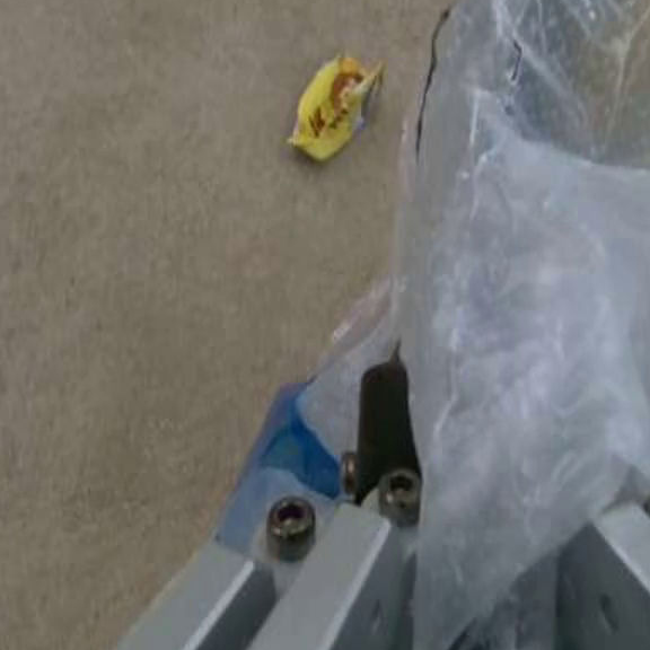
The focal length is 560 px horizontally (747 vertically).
Q1. For my lab report, what is the width of the yellow wrapper seen at (332, 106) (centimetres)? Use a full sentence.
A1. The real width of the yellow wrapper seen at (332, 106) is roughly 5.7 cm.

Q2. From the camera, how far is the yellow wrapper seen at (332, 106) (centimetres)? Use a full sentence.
A2. The yellow wrapper seen at (332, 106) sits 47.7 cm from the camera.

